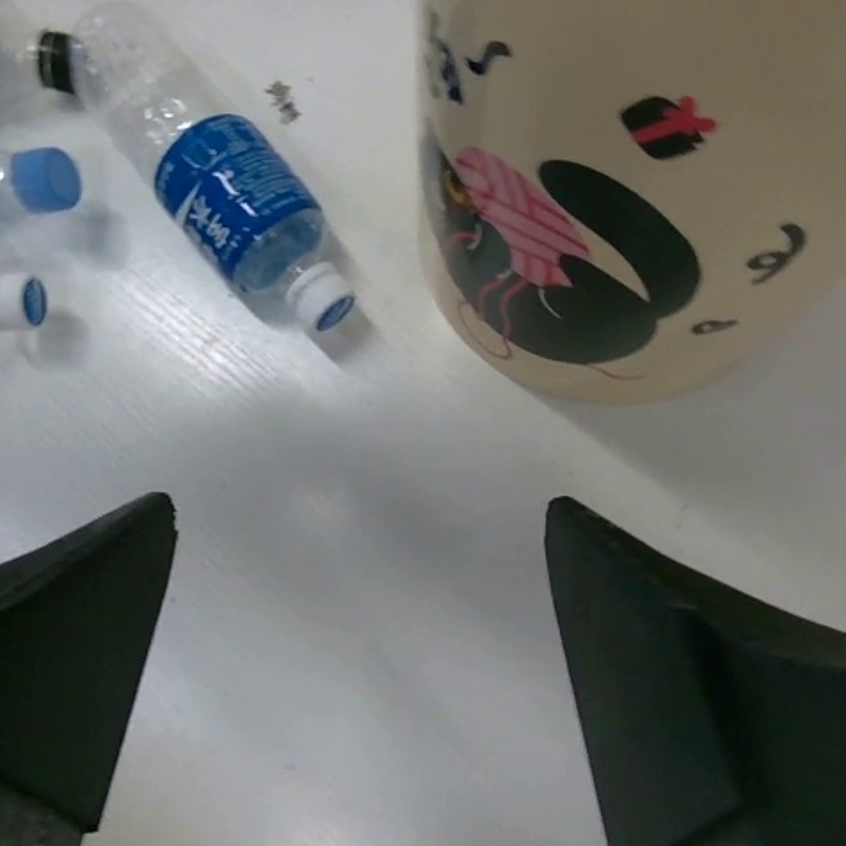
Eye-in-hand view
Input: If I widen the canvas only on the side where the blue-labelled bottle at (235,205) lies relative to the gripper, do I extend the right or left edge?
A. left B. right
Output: A
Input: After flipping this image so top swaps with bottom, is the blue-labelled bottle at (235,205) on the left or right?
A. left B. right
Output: A
